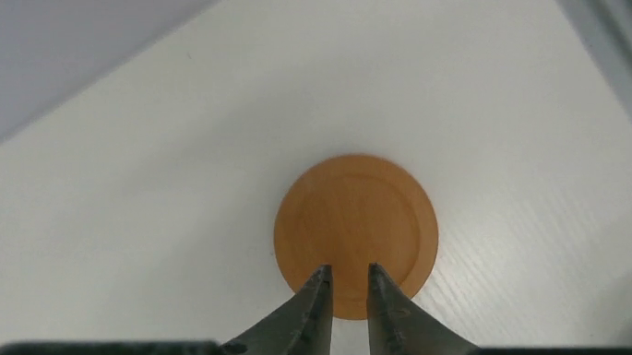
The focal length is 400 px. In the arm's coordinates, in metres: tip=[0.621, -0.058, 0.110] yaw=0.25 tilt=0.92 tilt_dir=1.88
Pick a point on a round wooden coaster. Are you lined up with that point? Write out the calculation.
Round wooden coaster: pixel (356, 218)
Spot straight below the gripper: (362, 261)
Offset right in the picture ≈ -0.003 m
Offset up in the picture ≈ 0.025 m
Picture right, in the arm's axes = (cos(yaw), sin(yaw)) = (cos(0.25), sin(0.25)) = (0.969, 0.247)
Picture up, in the arm's axes = (-sin(yaw), cos(yaw)) = (-0.247, 0.969)
Move = offset right · picture right + offset up · picture up = -0.003 · (0.969, 0.247) + 0.025 · (-0.247, 0.969) = (-0.009, 0.023) m
Target = tip + move = (0.621, -0.058) + (-0.009, 0.023) = (0.612, -0.035) m
Length of the move = √((-0.009)² + 0.023²) = 0.025 m
Lined up (within 0.02 m)? 0.025 ≥ 0.02, so no
